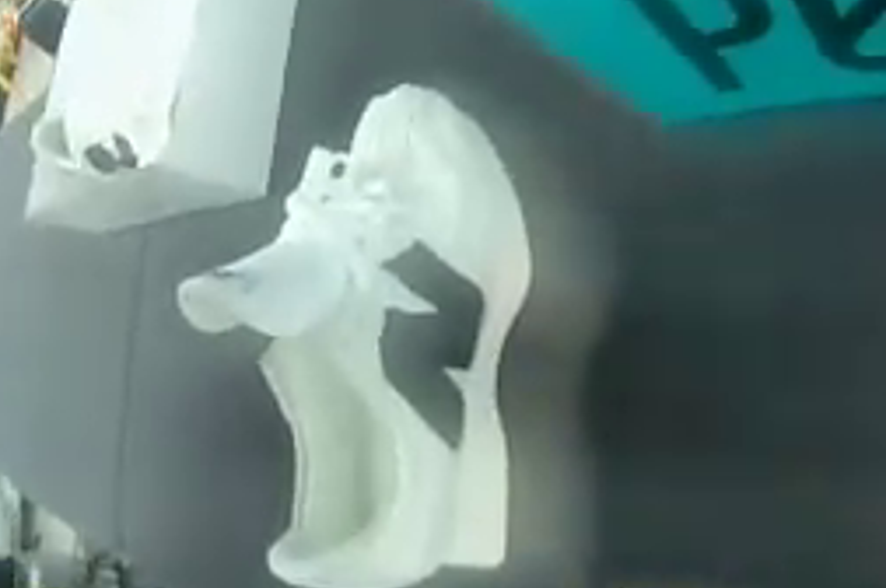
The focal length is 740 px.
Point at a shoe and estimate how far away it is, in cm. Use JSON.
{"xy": [383, 337], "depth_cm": 36.1}
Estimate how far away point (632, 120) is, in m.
0.355
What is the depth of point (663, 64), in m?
0.278
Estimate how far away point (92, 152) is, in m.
0.720
